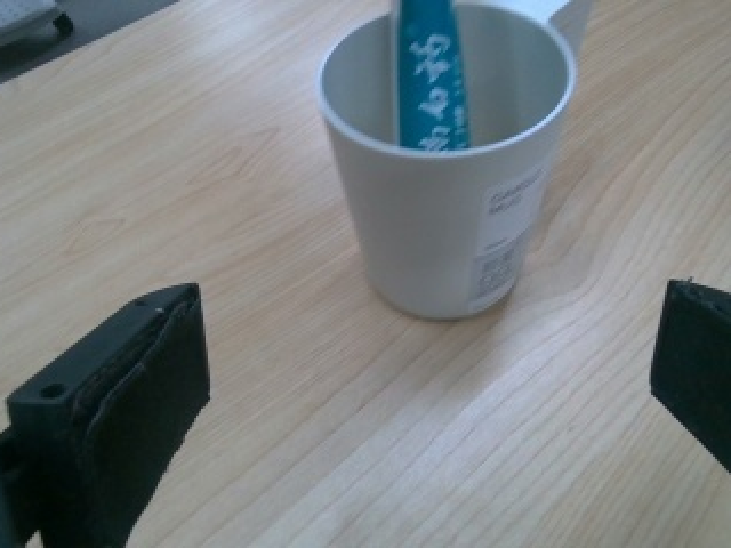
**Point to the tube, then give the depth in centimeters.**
[426, 74], 14.4 centimetres

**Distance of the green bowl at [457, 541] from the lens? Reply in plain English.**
This photo doesn't show any green bowl.

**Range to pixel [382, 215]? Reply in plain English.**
Looks like 15.6 centimetres.

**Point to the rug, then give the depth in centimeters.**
This photo doesn't show any rug.

